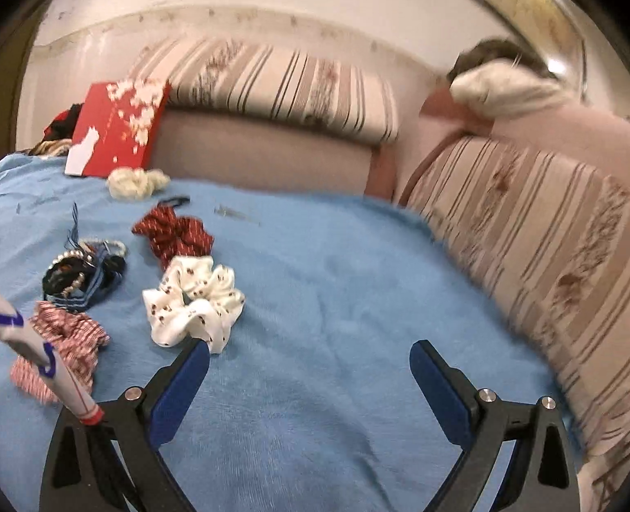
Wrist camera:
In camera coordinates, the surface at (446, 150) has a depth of 0.589 metres.
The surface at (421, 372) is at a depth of 0.091 metres.
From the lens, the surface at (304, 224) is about 0.436 metres away.
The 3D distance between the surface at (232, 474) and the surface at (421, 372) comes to 0.123 metres.
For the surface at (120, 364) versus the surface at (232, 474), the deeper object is the surface at (120, 364).
